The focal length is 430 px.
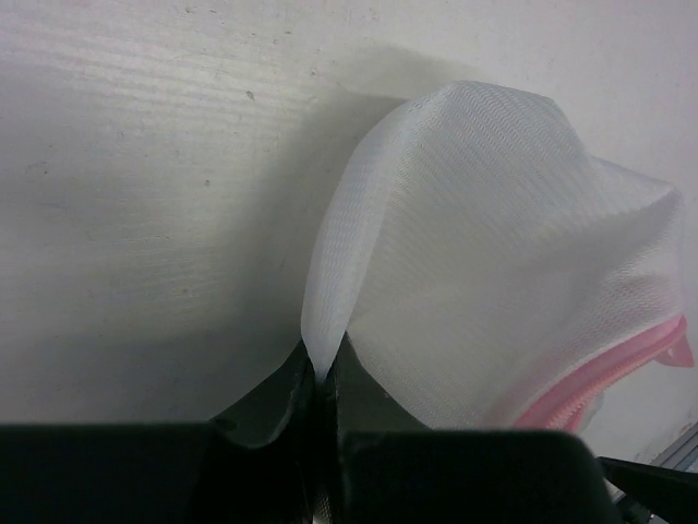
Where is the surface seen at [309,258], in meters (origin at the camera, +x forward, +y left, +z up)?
(0.143, 0.016, 0.002)

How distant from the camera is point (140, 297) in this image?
0.377 feet

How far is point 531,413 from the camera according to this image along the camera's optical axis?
20.7 centimetres

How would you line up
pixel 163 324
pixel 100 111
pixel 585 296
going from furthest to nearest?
pixel 585 296
pixel 163 324
pixel 100 111

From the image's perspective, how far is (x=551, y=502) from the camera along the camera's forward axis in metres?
0.03

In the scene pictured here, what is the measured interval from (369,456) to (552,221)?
7.28 inches

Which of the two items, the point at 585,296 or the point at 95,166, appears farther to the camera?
the point at 585,296

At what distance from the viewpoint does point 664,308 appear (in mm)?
217

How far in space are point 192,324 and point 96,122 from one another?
59 millimetres

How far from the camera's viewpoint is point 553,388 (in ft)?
0.68

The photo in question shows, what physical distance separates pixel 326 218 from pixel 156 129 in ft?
0.18

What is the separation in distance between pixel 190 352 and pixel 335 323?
4.5 centimetres

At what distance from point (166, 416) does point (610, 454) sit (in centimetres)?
40.2

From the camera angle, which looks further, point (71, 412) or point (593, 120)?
point (593, 120)

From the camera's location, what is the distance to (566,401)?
0.678 ft

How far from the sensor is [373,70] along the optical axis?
0.457 feet

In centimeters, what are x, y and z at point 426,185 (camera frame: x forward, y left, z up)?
(15.5, -2.6, 2.9)

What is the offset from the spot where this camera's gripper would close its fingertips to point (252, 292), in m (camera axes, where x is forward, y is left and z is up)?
(-0.014, 0.025, 0.016)

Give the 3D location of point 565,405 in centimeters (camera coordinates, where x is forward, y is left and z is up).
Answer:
(20.6, -10.2, -6.8)

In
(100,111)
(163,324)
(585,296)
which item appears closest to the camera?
(100,111)

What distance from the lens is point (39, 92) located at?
0.303 feet

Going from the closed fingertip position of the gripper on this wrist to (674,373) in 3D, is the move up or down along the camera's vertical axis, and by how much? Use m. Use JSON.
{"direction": "down", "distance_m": 0.087}

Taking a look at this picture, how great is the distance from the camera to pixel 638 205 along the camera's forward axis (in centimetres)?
21.5

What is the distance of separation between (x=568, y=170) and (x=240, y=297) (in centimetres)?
15.1

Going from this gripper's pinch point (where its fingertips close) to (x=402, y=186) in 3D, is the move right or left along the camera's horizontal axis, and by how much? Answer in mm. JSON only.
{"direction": "right", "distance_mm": 25}

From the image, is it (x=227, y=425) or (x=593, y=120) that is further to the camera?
(x=593, y=120)

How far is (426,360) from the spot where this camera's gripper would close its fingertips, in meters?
0.05
